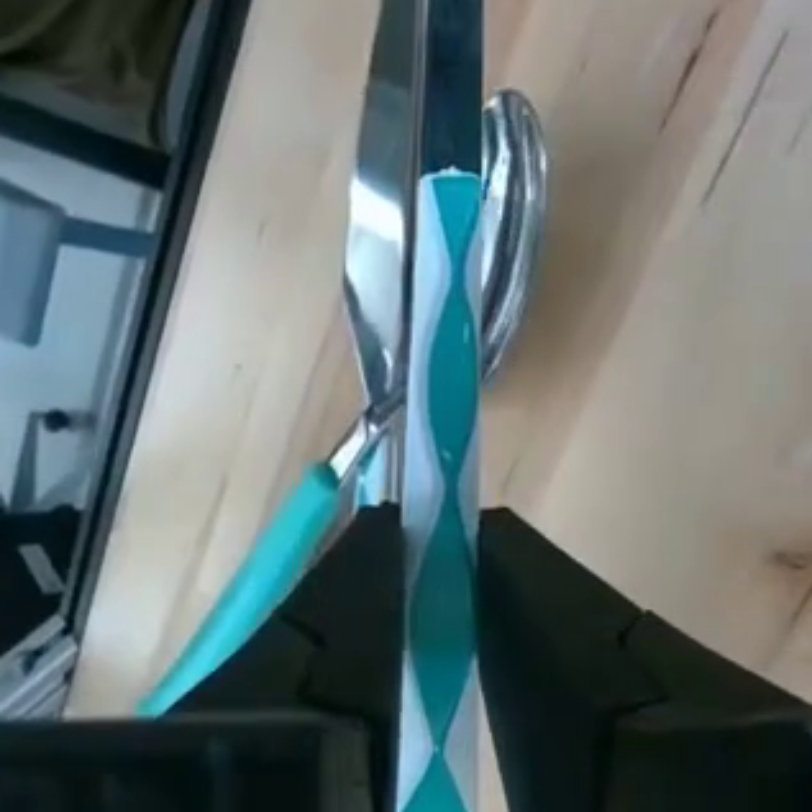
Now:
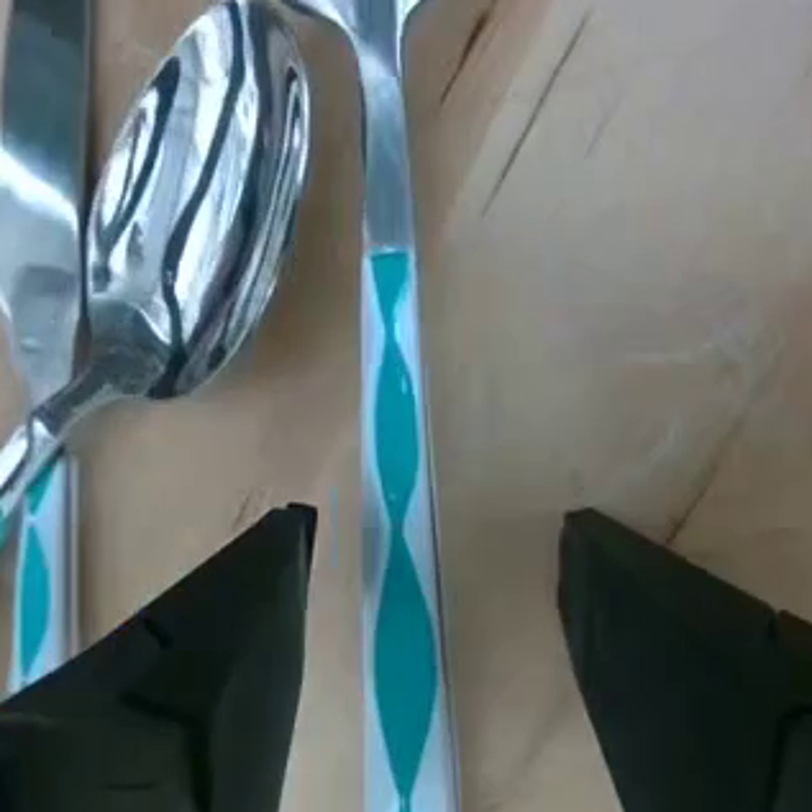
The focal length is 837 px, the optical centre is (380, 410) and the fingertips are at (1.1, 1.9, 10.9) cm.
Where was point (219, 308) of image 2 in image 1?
[489, 315]
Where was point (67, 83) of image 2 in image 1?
[401, 124]
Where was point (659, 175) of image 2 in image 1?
out of view
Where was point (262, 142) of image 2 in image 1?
[512, 197]
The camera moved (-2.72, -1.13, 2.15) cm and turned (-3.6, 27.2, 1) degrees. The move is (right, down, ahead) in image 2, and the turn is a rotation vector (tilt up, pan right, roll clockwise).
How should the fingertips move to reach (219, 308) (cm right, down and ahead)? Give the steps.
Match in image 1: (489, 315)
Lens distortion: small
With the camera's turn undone = (489, 315) rotated by (3.6, -27.2, -1) degrees = (76, 255)
Disparity in x = 76 - 219 = -143 px
Pixels from centre = 76 - 380 = -304 px
Depth = (focal length * move right - pixels from centre * move ahead) / disparity = (837 * (-2.72) - (-304) * 2.15) / (-143) = (-2276.64 - (-653.6)) / (-143) = -1623.04 / (-143) = 11.3 cm
Right of the camera = (x - centre x) * depth / focal length = (219 - 380) * 11.3 / 837 = -2.2 cm
Down from the camera = (y - centre y) * depth / focal length = (308 - 410) * 11.3 / 837 = -1.4 cm
From the fingertips = (right, down, depth) - fingertips = (-2.2, -1.4, 11.3) - (1.1, 1.9, 10.9) = (-3.3, -3.3, 0.4) cm
Between the fingers? no
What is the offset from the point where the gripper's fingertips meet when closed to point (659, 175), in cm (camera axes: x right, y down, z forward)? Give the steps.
Match in image 1: out of view, so can't triangulate
Depth: about 9.7 cm
Right of the camera = (x - centre x) * depth / focal length = (659 - 380) * 9.7 / 837 = 3.2 cm
Down from the camera = (y - centre y) * depth / focal length = (175 - 410) * 9.7 / 837 = -2.7 cm
From the fingertips = (right, down, depth) - fingertips = (3.2, -2.7, 9.7) - (1.1, 1.9, 10.9) = (2.1, -4.6, -1.2) cm
Between the fingers? no
